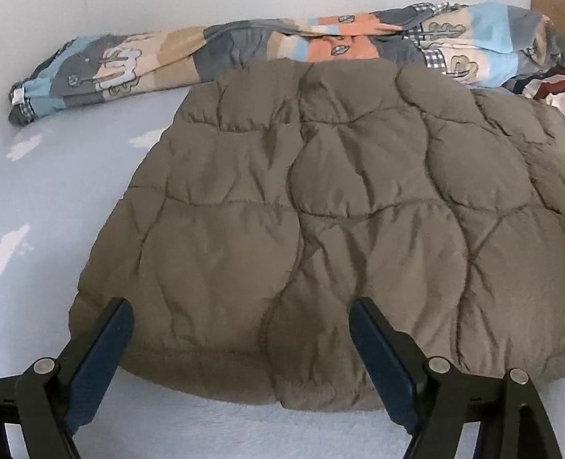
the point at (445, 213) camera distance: 0.165 m
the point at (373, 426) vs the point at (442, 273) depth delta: 0.022 m
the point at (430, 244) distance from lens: 0.156 m
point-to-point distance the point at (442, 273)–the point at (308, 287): 0.071 m
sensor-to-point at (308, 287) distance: 0.156 m
